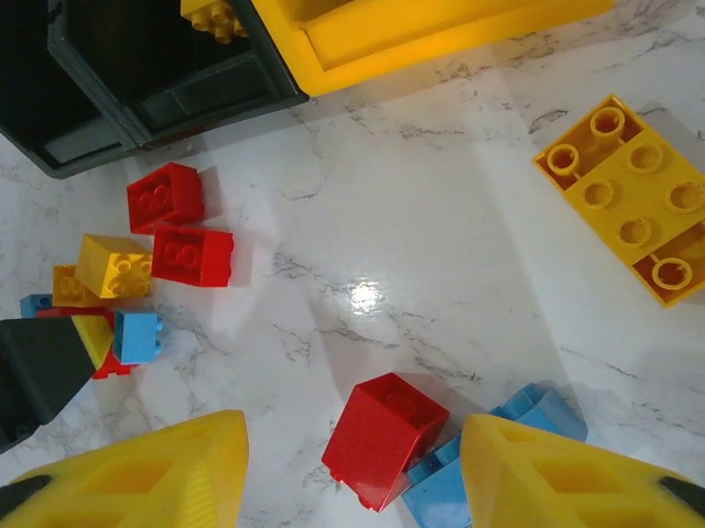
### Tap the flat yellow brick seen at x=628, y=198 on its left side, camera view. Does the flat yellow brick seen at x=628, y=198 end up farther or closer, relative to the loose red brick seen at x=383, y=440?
Farther.

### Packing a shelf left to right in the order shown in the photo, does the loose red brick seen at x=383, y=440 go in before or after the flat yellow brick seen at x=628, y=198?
Before.

